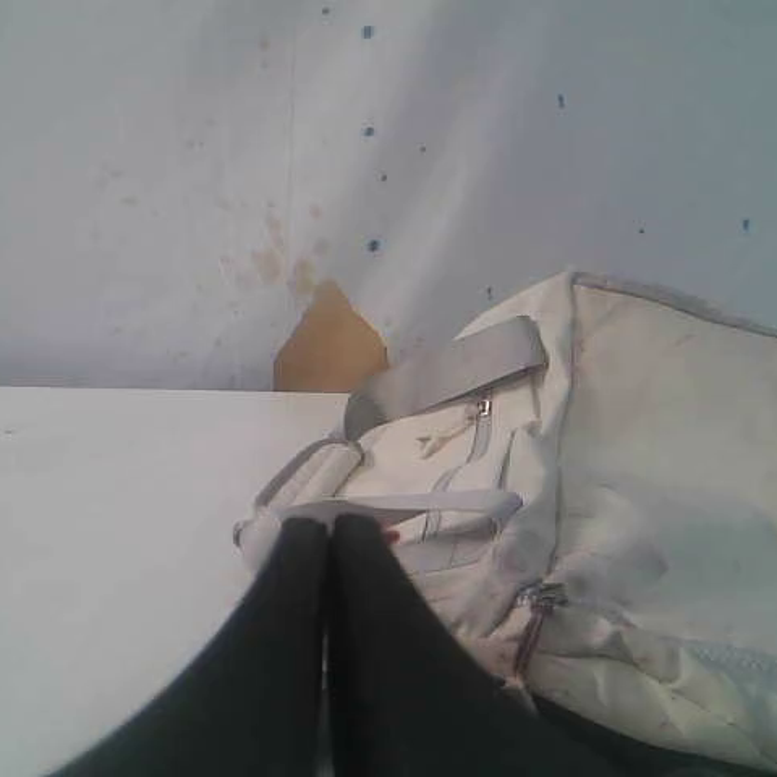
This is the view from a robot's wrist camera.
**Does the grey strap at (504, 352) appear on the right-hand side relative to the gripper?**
Yes

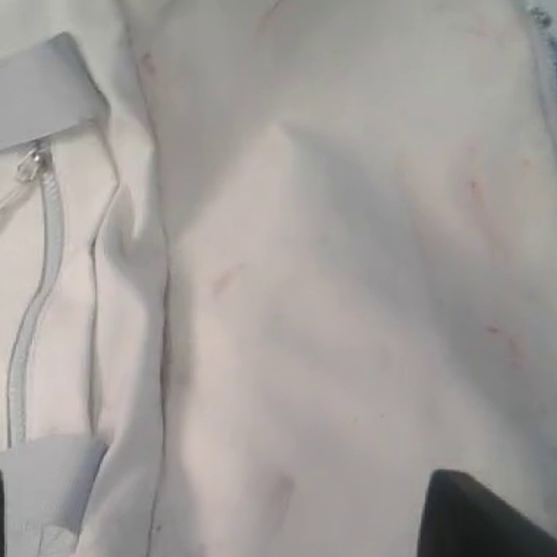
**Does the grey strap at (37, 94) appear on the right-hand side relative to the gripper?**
No

